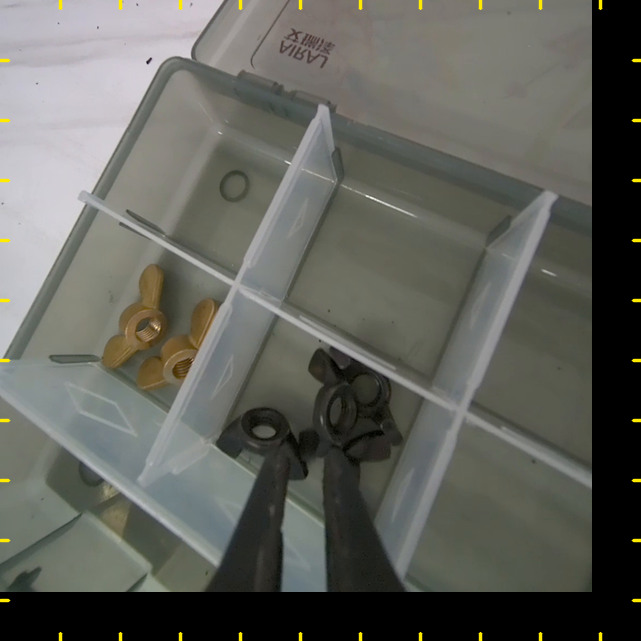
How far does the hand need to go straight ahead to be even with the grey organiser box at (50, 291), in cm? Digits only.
6.2
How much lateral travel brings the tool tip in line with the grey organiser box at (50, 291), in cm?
9.5 left
